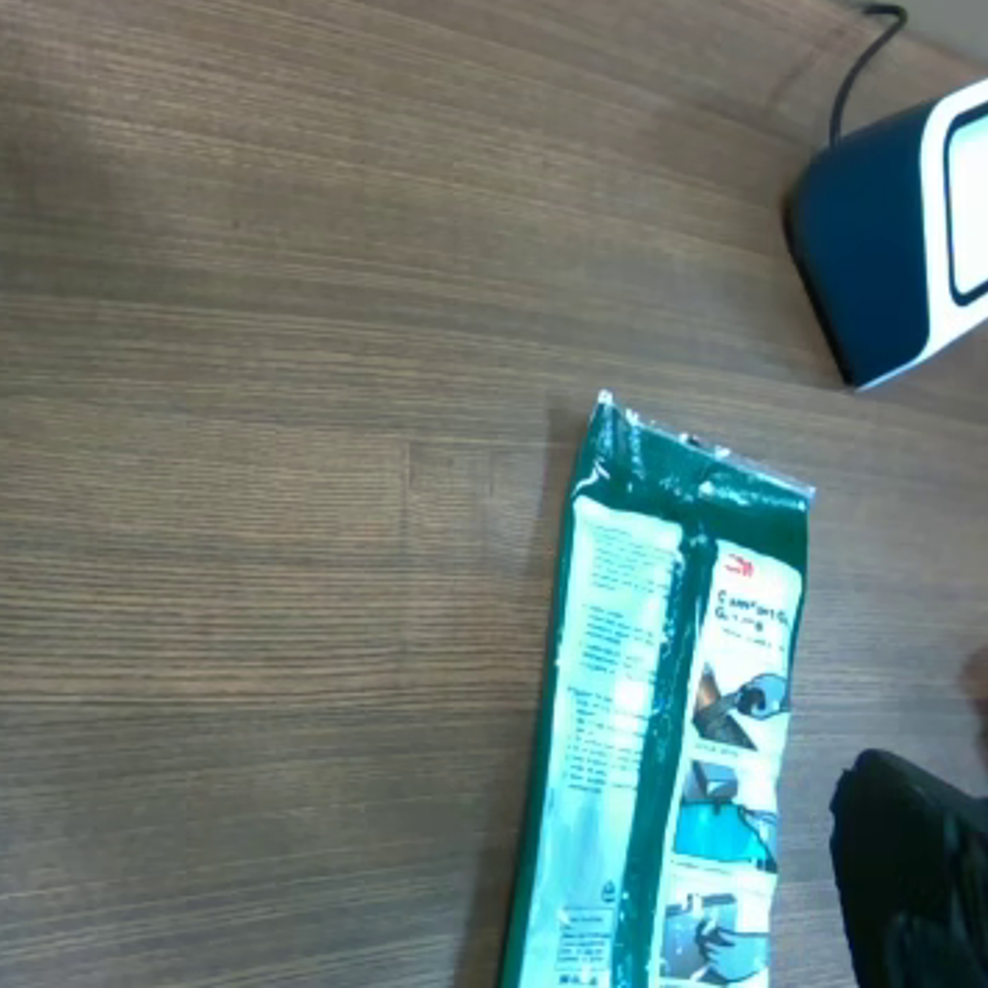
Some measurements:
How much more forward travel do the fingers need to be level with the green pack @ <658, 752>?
21.0 centimeters
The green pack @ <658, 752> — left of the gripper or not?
no
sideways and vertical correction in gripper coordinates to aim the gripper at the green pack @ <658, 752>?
right: 11.9 centimeters; down: 18.4 centimeters
